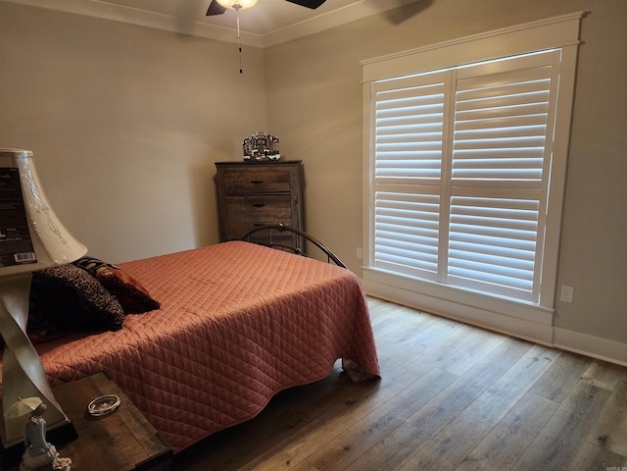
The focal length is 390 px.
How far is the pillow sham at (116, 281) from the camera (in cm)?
180.0
